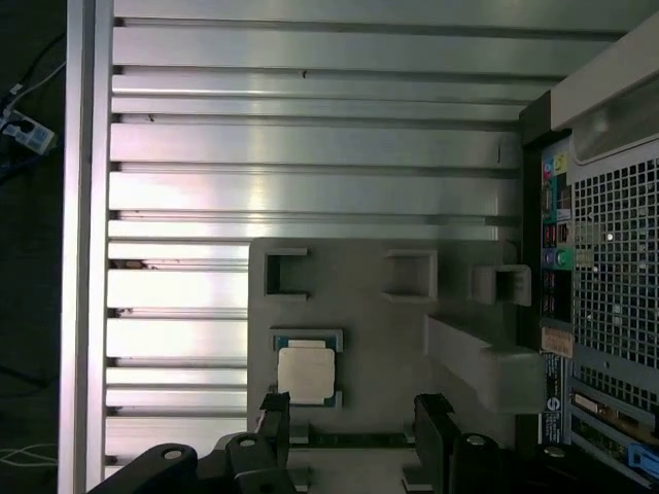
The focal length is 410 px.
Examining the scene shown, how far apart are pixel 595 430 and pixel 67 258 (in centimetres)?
41.0

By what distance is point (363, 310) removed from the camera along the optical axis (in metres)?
0.326

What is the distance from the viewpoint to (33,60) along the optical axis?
44.71 inches

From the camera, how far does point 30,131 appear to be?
1106 mm

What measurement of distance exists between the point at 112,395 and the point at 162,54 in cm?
28.2

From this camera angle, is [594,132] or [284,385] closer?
[594,132]

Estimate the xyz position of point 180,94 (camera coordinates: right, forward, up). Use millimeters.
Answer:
(-122, 332, 130)

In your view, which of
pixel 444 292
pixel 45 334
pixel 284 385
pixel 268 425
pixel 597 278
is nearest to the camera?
pixel 268 425

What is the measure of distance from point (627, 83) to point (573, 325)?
155 millimetres

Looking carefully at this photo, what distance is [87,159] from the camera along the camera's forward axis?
1.084 feet

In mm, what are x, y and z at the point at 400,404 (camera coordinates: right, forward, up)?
(57, 326, -123)

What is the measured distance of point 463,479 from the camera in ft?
0.319

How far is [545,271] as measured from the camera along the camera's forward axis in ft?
1.031

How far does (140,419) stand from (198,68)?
0.953 ft

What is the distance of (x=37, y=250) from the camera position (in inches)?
44.19

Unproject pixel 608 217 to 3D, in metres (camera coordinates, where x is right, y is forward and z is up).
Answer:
(0.170, 0.246, 0.021)

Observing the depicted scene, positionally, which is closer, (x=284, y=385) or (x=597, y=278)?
(x=597, y=278)

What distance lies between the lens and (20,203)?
1.122 metres

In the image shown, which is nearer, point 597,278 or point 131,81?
point 597,278

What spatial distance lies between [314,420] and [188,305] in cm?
13.7

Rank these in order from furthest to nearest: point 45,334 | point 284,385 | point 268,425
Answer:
point 45,334
point 284,385
point 268,425

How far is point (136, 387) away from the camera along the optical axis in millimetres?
329

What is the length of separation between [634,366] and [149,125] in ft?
1.226
